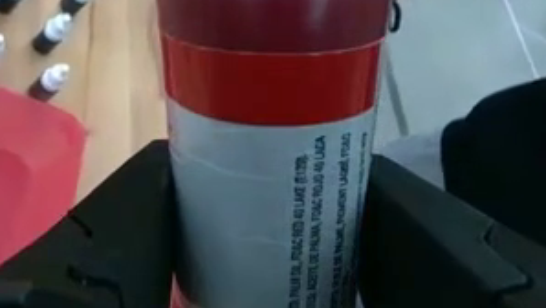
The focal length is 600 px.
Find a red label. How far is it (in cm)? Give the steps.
Location: (248, 88)
Opposite edges: (166, 79), (377, 84)
Span in pixels = sqrt((377 - 166)^2 + (84 - 79)^2) = 211 px
Actual span: about 2.9 cm
Distance = focal length * actual span / span in pixels = 600 * 2.9 / 211 = 8.2 cm
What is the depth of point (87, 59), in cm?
53.0
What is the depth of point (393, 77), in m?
2.70
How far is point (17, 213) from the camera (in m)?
0.43
